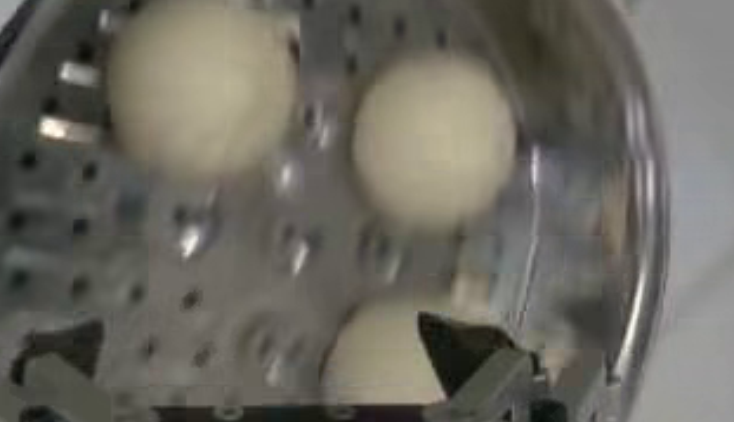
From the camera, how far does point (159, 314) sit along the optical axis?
319 millimetres

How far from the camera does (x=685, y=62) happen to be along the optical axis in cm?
69.9

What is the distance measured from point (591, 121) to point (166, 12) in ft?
0.661

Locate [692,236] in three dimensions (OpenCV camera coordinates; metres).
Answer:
(0.273, 0.020, 0.724)

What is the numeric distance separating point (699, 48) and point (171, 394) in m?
0.567

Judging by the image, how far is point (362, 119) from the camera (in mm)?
352

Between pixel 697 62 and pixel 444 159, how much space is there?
44.8cm

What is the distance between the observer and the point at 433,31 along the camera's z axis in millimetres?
379

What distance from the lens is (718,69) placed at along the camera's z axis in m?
0.720

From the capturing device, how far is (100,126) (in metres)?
0.296

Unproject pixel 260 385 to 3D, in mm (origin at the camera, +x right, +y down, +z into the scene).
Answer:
(-48, 77, 345)

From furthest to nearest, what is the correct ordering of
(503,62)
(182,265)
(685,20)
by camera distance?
1. (685,20)
2. (503,62)
3. (182,265)

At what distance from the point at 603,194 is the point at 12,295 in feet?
0.871

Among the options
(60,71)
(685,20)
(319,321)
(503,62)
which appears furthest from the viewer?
(685,20)

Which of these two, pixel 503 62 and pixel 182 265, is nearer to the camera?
pixel 182 265

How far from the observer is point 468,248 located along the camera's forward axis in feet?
1.298

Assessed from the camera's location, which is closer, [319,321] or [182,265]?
[182,265]

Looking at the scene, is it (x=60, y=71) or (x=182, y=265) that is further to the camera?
(x=182, y=265)

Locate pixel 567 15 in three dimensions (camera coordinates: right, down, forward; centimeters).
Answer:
(8.4, -8.4, 34.7)

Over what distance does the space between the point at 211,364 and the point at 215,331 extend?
0.047 ft

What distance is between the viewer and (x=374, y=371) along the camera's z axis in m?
0.341

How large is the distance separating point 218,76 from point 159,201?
0.221 feet

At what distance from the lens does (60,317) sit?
29.7cm
